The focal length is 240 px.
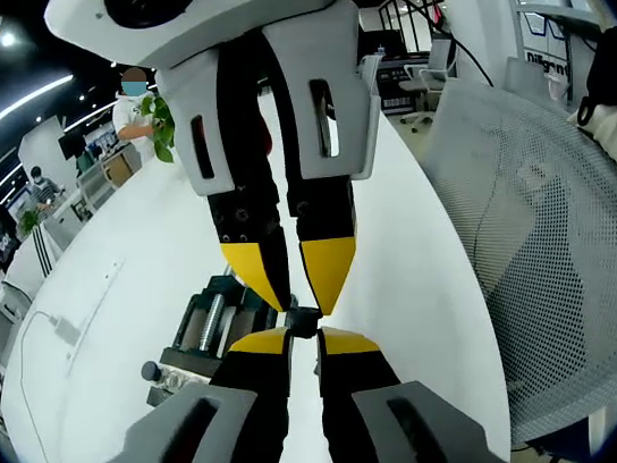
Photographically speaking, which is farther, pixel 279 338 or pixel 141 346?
pixel 141 346

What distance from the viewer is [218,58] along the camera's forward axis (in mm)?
69

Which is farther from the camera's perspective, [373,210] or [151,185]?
[151,185]

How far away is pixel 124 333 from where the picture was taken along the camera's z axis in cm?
24.6

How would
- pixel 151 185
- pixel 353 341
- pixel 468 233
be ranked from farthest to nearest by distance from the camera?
pixel 151 185 > pixel 468 233 > pixel 353 341

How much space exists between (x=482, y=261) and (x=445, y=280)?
0.068 meters

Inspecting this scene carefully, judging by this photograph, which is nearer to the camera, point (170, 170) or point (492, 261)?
point (492, 261)

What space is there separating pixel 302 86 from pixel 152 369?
20.8 centimetres

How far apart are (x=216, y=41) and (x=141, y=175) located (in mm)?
1179

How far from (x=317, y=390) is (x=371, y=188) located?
0.916 feet

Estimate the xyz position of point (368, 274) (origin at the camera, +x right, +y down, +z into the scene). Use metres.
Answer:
(0.061, 0.043, 0.239)

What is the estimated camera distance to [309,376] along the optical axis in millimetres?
174

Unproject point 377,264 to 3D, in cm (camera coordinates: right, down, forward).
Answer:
(7.2, 3.5, 24.4)

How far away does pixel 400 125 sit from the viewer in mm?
2273

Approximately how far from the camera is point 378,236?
273mm

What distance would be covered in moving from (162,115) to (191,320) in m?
0.625

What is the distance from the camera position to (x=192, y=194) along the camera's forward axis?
1.699ft

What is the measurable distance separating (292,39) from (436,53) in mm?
2164

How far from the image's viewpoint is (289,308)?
0.120 meters

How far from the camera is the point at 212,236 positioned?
362mm

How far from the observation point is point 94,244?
1.682 feet

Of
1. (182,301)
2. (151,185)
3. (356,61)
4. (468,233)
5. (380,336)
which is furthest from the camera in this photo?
(151,185)

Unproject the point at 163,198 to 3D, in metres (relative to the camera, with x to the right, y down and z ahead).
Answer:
(-0.396, -0.091, 0.570)
